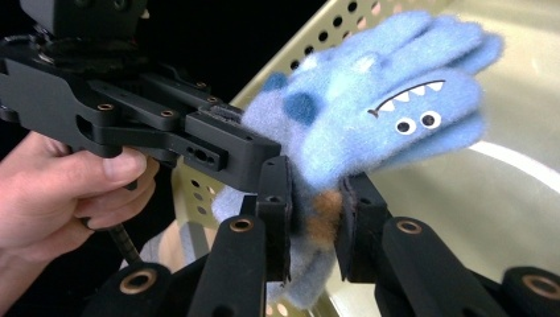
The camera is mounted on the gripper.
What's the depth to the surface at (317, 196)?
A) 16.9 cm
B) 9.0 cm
B)

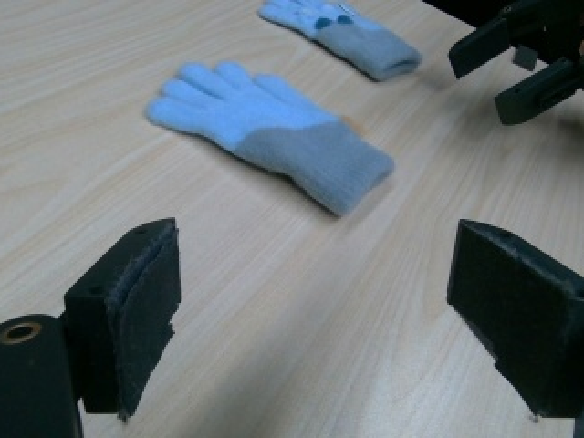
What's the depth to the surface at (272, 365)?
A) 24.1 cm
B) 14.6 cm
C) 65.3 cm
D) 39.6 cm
B)

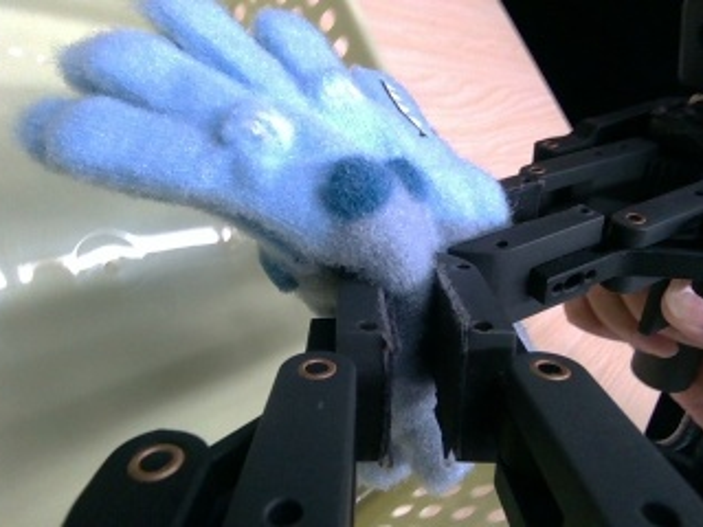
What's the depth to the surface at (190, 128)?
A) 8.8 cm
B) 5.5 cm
A)

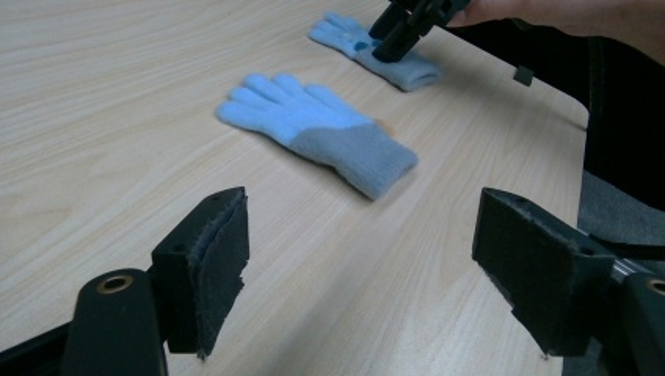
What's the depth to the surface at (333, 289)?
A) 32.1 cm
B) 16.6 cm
B)

